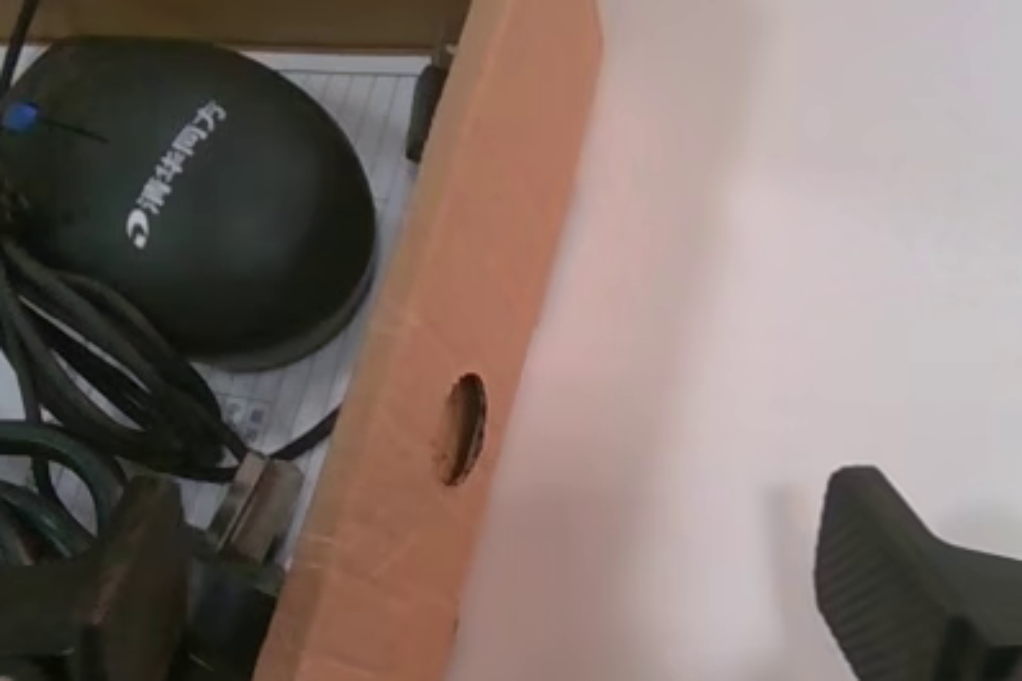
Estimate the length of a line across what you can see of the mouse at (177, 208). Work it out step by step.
True size ~ 5.1 cm
Opposite edges: (121, 291), (274, 69)
Apparent size = sqrt((274 - 121)**2 + (291 - 69)**2) = 270 px
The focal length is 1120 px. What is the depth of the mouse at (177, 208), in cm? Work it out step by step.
Depth = focal length * true size / apparent size = 1120 * 5.1 / 270 = 21.2 cm
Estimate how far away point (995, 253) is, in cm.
18.9
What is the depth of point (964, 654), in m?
0.115
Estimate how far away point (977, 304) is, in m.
0.188
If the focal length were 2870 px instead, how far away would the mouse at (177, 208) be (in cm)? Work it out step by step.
Depth = focal length * true size / apparent size = 2870 * 5.1 / 270 = 54.2 cm
